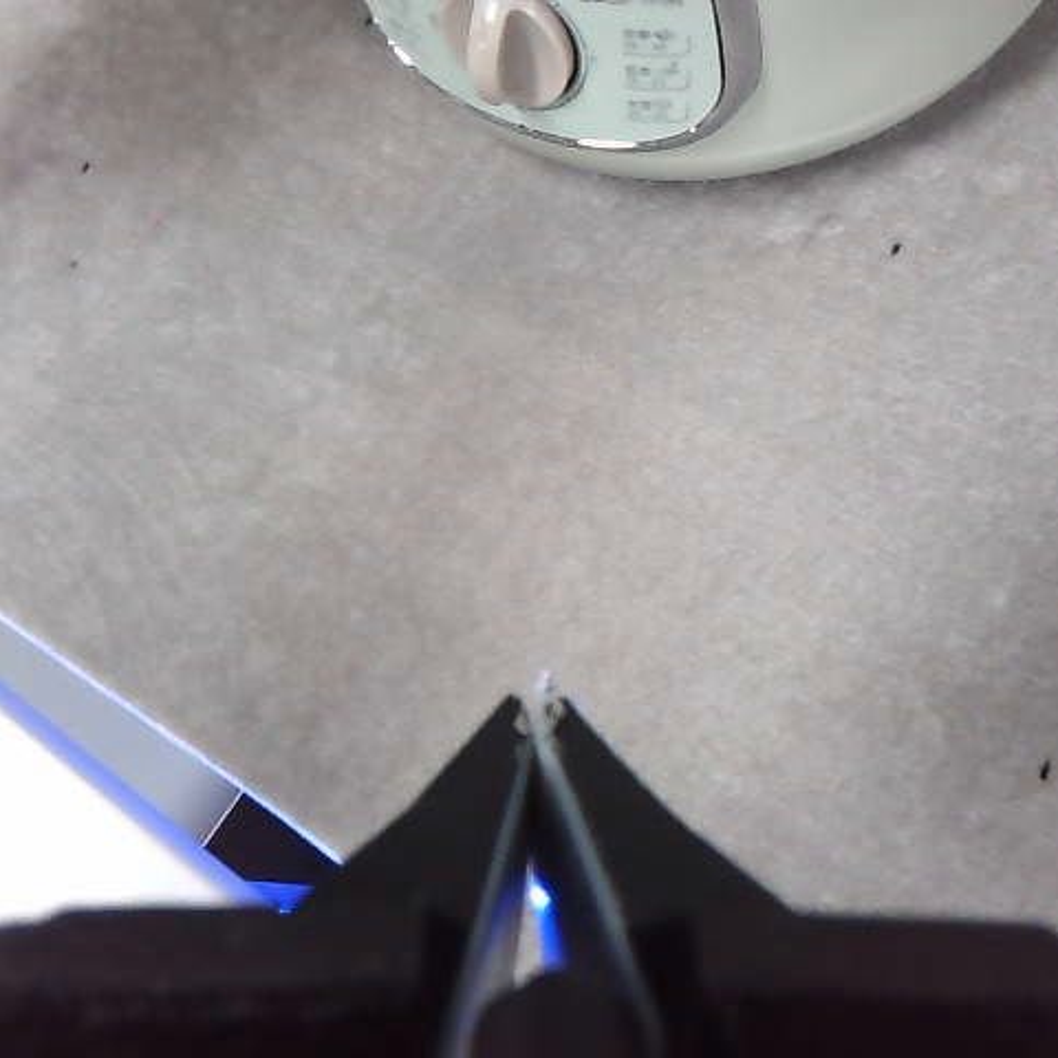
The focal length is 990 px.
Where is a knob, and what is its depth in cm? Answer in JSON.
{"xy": [514, 45], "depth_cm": 25.8}
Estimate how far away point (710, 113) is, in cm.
27.4
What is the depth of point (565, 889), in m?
0.098
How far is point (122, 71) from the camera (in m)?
0.396
